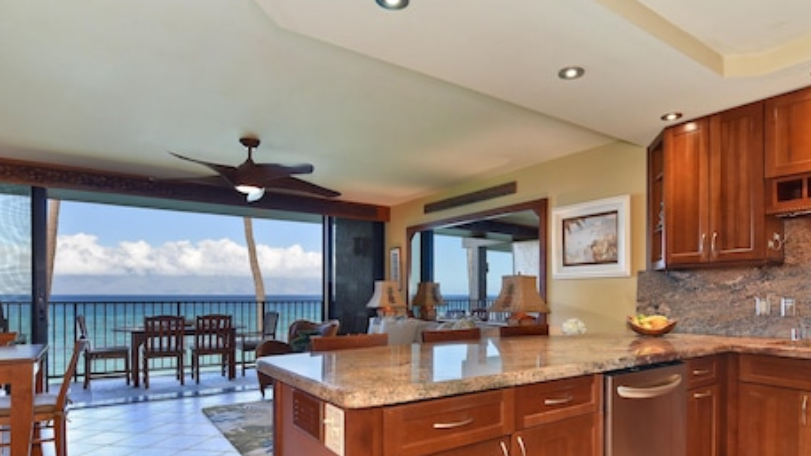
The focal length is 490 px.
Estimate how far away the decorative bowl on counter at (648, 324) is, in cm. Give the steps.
Opposite edges: (627, 324), (676, 324)
Actual span: about 31.7 cm
Apparent span = 676 - 627 = 49 px
Depth = focal length * actual span / apparent span = 490 * 31.7 / 49 = 317.0 cm
